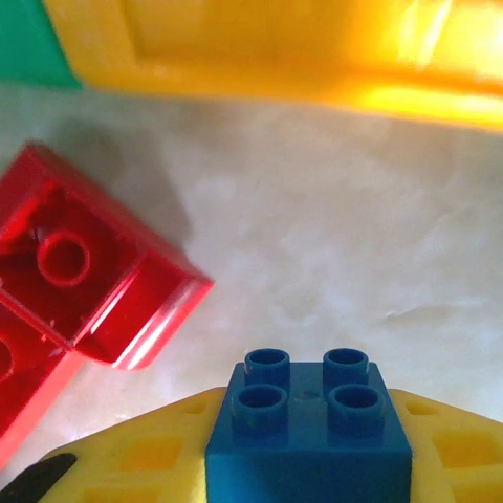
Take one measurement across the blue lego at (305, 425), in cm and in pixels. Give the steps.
Physical size ≈ 3.2 cm
Opposite edges: (215, 425), (400, 425)
Size in the image = 400 - 215 = 185 px
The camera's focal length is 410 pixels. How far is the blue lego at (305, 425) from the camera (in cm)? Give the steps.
Distance = focal length * physical size / size in the image = 410 * 3.2 / 185 = 7.1 cm
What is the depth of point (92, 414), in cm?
12.5
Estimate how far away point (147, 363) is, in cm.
11.6
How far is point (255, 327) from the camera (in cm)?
12.4
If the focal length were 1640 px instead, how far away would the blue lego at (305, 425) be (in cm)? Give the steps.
Distance = focal length * physical size / size in the image = 1640 * 3.2 / 185 = 28.4 cm
